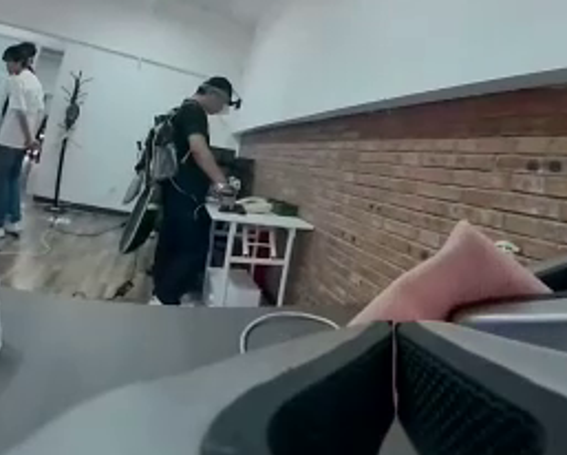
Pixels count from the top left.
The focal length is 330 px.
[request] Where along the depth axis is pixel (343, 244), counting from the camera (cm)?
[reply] 180.0cm.
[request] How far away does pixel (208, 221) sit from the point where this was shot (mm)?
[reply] 2440mm.
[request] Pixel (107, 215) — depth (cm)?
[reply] 499.4cm.
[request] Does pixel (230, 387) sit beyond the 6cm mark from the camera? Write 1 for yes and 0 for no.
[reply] 1
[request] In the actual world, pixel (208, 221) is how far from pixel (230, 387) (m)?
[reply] 2.416m.
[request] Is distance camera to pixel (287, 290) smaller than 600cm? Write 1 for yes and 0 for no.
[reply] 1
